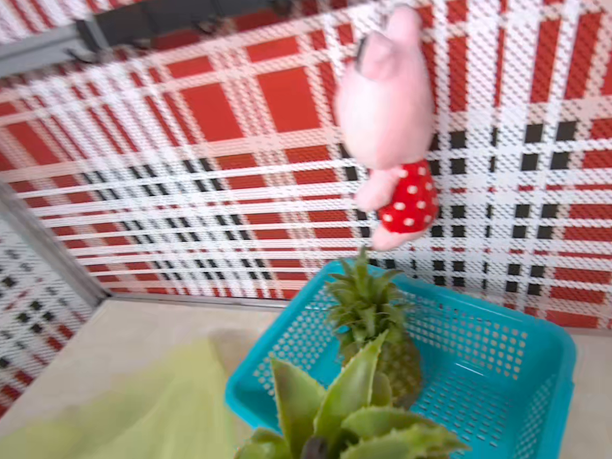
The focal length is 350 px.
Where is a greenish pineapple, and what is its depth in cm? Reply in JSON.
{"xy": [369, 311], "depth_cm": 36.0}
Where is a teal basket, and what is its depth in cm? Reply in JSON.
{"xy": [497, 356], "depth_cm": 46.0}
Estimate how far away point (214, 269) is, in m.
0.721
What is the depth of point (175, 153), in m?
0.532
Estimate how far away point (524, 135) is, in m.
0.387
